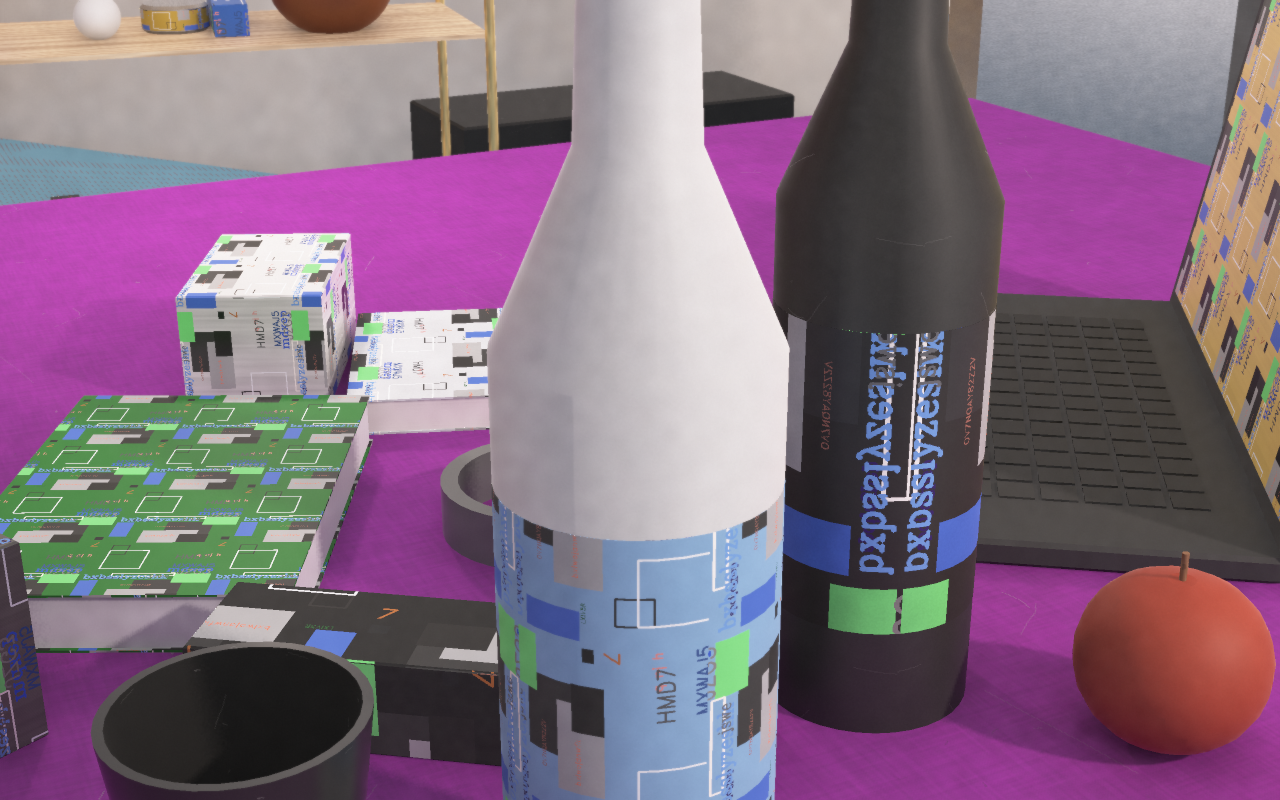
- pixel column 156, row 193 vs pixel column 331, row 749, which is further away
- Pixel column 156, row 193.
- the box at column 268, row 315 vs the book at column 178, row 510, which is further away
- The box.
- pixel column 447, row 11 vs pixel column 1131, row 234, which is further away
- Pixel column 447, row 11.
